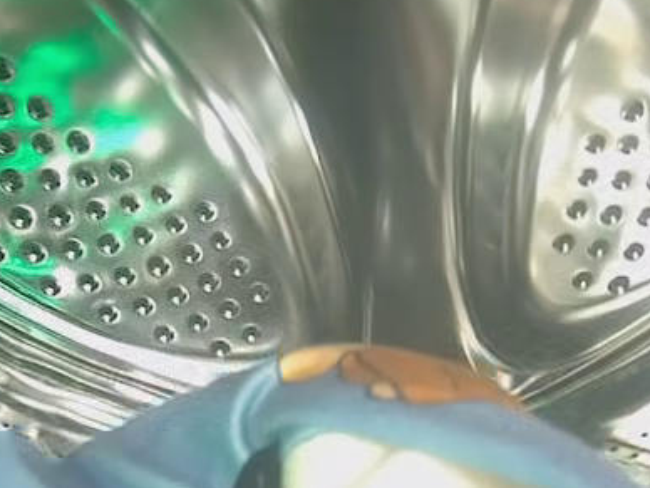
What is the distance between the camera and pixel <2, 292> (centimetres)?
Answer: 34.3
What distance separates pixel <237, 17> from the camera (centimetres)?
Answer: 30.0
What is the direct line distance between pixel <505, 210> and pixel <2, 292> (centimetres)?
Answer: 20.6
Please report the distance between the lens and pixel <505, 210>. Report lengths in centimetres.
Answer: 32.6
